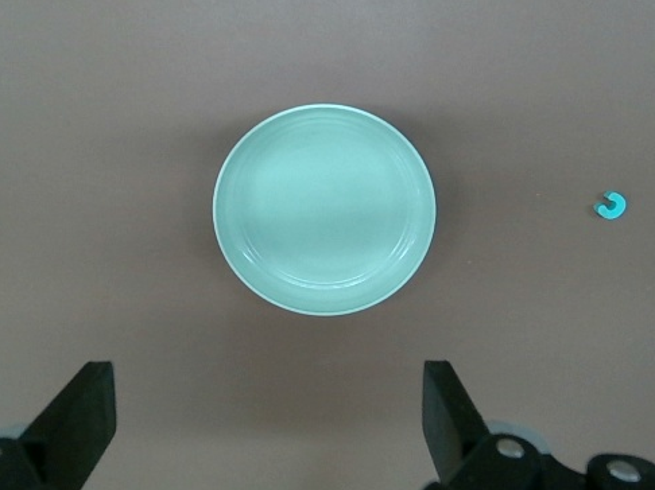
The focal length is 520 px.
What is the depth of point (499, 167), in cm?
47.1
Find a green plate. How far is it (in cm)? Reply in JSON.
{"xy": [324, 210], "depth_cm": 48.4}
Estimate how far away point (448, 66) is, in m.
0.452
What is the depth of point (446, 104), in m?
0.460
